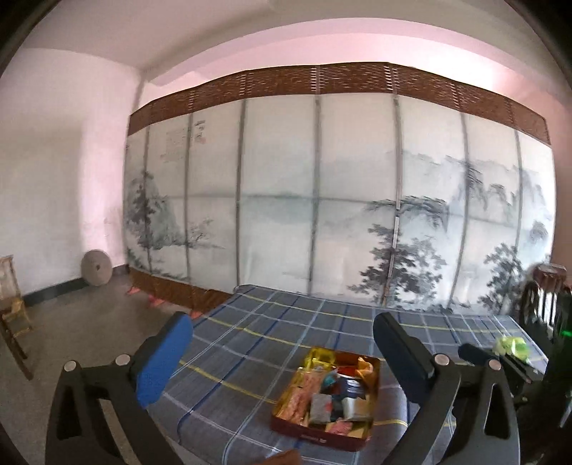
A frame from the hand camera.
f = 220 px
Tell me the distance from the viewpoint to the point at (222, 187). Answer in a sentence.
Along the camera's viewing axis, the point at (222, 187) is 1.42 m out.
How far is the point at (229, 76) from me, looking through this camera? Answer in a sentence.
Relative to the camera, the point at (229, 76) sits at a depth of 1.25 m.
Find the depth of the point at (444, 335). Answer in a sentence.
The camera sees the point at (444, 335) at a depth of 0.55 m.
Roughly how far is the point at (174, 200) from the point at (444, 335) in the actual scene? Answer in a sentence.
From the point at (174, 200) to the point at (444, 335) it is 1.88 m.
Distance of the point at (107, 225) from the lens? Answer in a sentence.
The distance between the camera and the point at (107, 225) comes out to 2.27 m.
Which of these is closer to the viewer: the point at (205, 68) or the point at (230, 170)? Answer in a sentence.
Of the point at (205, 68) and the point at (230, 170), the lower depth value goes to the point at (230, 170).
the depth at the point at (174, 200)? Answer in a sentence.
The range from the camera to the point at (174, 200) is 1.58 m.
